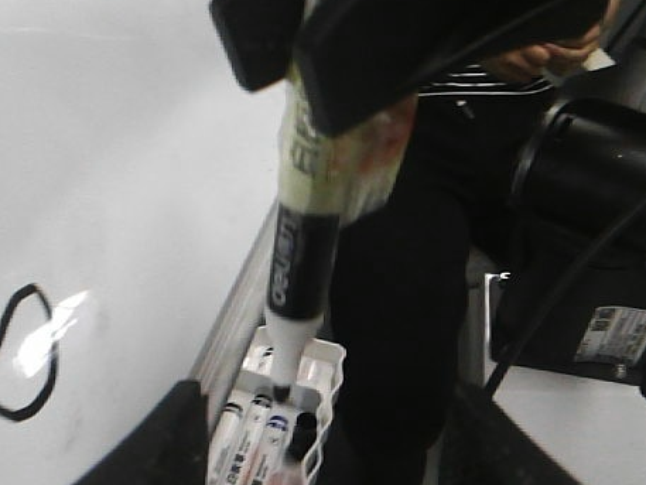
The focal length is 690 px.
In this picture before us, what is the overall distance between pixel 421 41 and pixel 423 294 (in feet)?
2.484

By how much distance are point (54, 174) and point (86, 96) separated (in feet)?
0.163

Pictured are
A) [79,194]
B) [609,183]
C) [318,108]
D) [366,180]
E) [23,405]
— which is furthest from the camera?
[609,183]

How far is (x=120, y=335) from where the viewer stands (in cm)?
27.0

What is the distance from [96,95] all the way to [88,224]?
70 mm

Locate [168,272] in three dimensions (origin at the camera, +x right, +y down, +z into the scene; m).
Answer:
(-0.067, 0.013, 0.303)

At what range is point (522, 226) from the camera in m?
0.411

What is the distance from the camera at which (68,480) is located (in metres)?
0.230

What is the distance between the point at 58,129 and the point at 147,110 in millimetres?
56

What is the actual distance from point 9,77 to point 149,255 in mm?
91

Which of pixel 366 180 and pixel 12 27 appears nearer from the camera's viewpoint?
pixel 366 180

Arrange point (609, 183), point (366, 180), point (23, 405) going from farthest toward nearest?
point (609, 183) > point (23, 405) > point (366, 180)

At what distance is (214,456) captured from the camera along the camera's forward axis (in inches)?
16.98

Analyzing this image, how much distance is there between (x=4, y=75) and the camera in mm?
283

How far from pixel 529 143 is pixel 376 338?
54.6cm

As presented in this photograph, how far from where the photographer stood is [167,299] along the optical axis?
29.5 centimetres

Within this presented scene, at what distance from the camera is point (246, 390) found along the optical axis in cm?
47.9

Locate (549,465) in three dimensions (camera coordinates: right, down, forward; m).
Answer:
(0.028, 0.027, 0.087)

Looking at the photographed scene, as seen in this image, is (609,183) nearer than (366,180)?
No

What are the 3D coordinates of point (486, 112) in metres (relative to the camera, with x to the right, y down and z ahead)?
(0.228, -0.181, 0.966)

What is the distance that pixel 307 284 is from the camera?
163 millimetres

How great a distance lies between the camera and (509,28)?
13.4 centimetres
